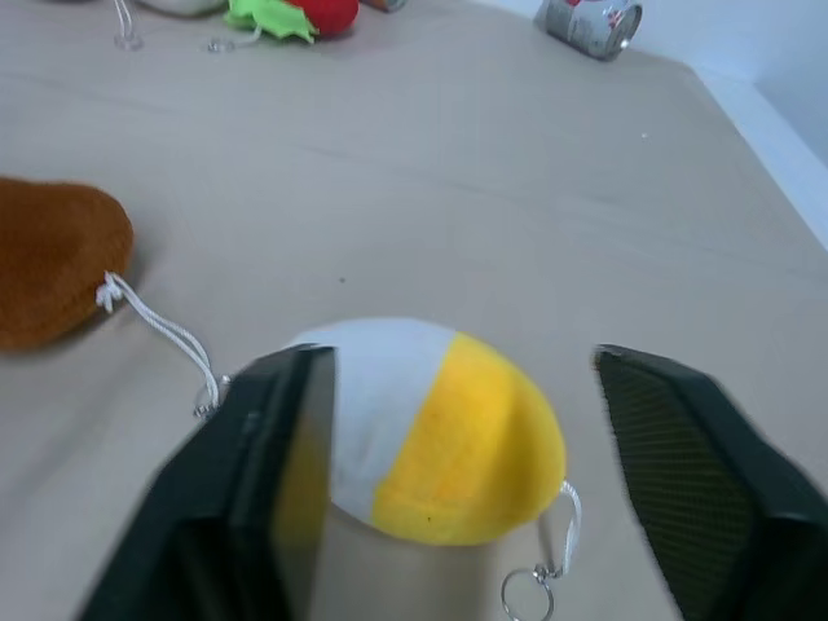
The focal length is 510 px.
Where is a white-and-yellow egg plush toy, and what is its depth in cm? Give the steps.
Location: (427, 440)
Endpoints: (403, 319), (469, 543)
Span in the image = sqrt((469 - 403)^2 + (543 - 319)^2) = 234 px
True span ≈ 6.4 cm
Distance from the camera = focal length * true span / span in the image = 510 * 6.4 / 234 = 13.9 cm
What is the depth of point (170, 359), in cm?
18.1
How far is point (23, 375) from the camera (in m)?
0.168
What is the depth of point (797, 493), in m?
0.060
